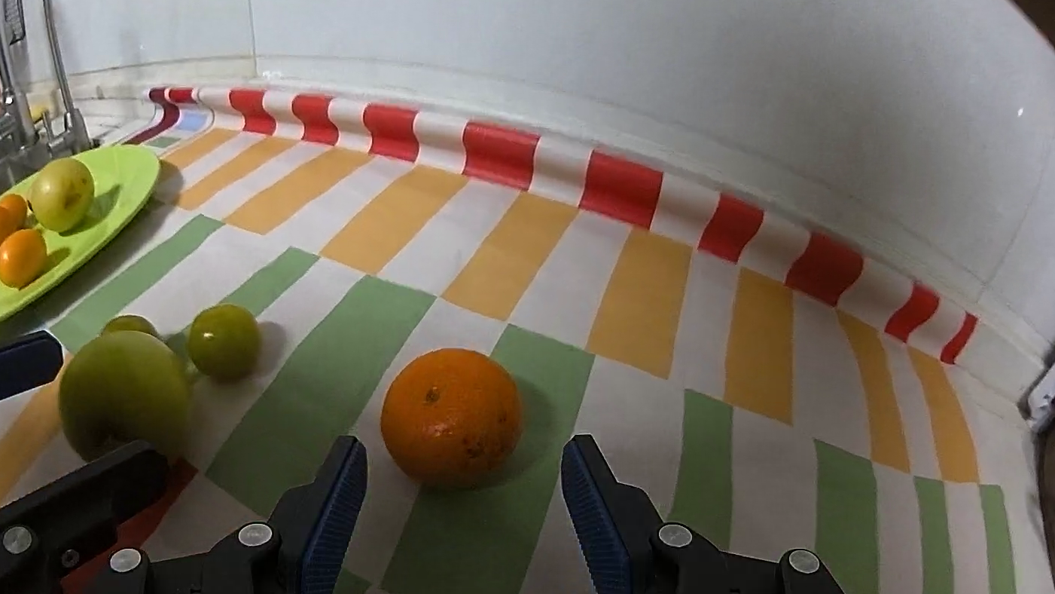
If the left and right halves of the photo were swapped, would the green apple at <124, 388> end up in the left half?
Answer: no
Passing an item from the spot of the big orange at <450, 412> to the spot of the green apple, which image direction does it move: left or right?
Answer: left
